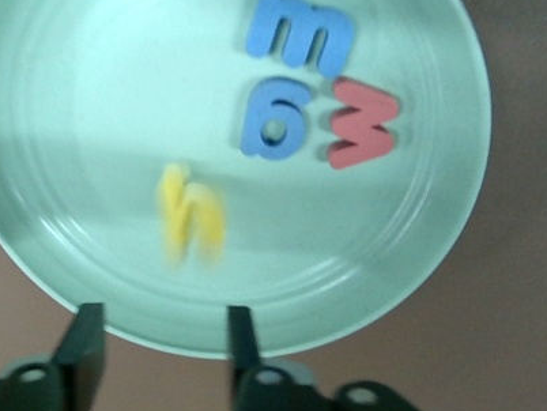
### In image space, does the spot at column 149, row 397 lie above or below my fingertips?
below

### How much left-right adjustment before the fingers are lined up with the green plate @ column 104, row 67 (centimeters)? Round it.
left 3

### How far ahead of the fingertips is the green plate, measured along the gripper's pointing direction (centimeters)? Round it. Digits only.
6

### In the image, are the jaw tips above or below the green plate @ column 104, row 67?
below

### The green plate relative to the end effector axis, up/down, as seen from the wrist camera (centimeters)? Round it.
up 9

